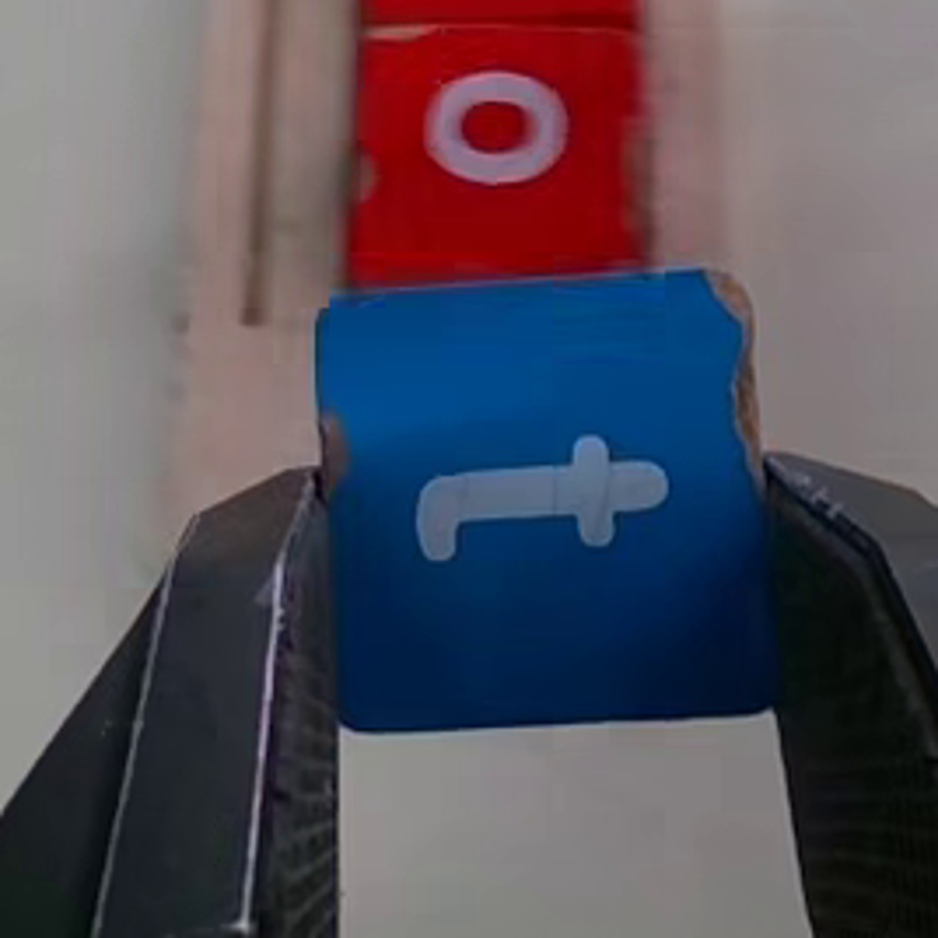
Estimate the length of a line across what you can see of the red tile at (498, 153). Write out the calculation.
Real size: about 3.2 cm
Endpoints: (360, 156), (640, 151)
Size in the image = sqrt((640 - 360)^2 + (156 - 151)^2) = 280 px
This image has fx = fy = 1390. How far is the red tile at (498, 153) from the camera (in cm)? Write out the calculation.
Distance from the camera = focal length * real size / size in the image = 1390 * 3.2 / 280 = 15.9 cm
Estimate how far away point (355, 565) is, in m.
0.10
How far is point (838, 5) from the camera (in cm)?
16.4
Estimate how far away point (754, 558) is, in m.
0.09
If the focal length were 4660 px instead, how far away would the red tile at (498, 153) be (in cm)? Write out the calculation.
Distance from the camera = focal length * real size / size in the image = 4660 * 3.2 / 280 = 53.3 cm
